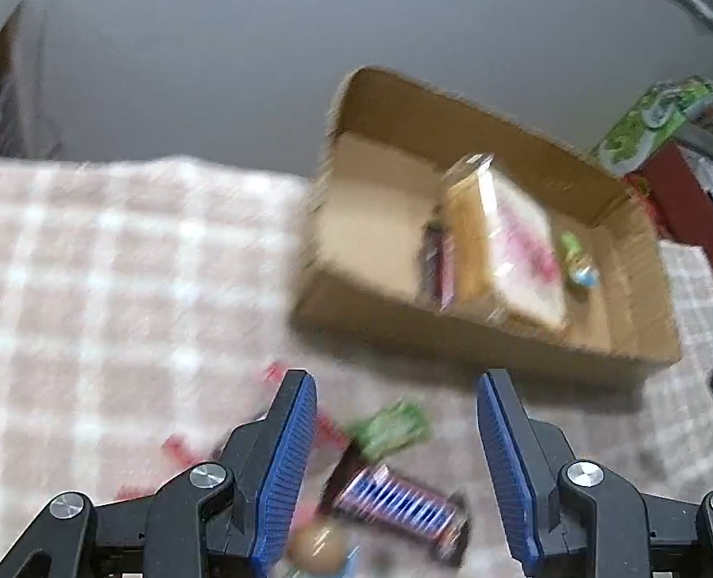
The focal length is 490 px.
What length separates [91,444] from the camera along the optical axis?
19.4 cm

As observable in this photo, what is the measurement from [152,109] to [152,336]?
2.000ft

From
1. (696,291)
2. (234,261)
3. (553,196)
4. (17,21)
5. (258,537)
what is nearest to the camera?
(258,537)

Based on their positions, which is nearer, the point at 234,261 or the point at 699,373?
the point at 234,261

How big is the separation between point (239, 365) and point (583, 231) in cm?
30.9

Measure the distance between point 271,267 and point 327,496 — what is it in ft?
0.42

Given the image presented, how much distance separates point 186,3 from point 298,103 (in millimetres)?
255

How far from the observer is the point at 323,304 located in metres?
0.23

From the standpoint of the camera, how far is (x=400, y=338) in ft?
0.85

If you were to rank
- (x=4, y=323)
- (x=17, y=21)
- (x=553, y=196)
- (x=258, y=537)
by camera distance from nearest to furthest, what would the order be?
(x=258, y=537)
(x=4, y=323)
(x=553, y=196)
(x=17, y=21)

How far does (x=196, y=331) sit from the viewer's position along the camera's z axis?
0.789 feet

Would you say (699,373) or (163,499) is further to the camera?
(699,373)

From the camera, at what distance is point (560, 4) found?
61.5cm

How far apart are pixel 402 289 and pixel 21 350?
218mm

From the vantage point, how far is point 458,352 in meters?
0.27

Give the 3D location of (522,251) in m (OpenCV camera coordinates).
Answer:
(0.099, -0.022, 0.281)

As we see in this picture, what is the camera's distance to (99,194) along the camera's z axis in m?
0.25

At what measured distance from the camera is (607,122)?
87.2cm

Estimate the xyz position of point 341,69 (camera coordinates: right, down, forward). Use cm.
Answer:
(-2.8, -33.5, 69.7)

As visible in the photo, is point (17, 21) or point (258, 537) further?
point (17, 21)

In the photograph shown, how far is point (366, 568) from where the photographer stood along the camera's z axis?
8.27 inches

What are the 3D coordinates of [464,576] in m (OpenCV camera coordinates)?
(0.053, 0.152, 0.221)

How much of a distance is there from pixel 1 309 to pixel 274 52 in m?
0.58
